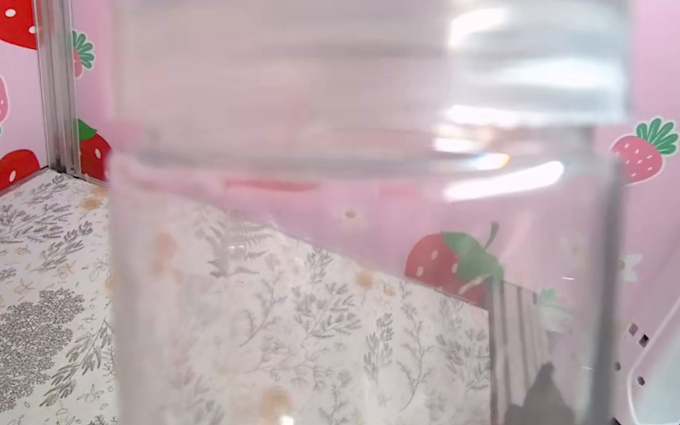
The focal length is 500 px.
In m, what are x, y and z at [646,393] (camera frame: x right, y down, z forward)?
(0.216, 0.118, 0.353)

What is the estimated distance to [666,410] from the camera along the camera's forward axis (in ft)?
1.18

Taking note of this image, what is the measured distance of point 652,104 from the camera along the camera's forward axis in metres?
0.56

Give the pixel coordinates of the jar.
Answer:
(362, 278)

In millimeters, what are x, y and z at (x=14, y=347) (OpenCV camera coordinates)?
(-325, 123, 531)

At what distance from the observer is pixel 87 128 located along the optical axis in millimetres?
783

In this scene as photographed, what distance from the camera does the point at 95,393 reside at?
50.4 cm

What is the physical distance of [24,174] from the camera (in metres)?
0.77

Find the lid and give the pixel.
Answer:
[362,9]

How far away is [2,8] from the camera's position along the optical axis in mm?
658

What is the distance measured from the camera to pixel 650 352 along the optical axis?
1.133 ft

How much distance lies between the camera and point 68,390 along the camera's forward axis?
50.2 cm
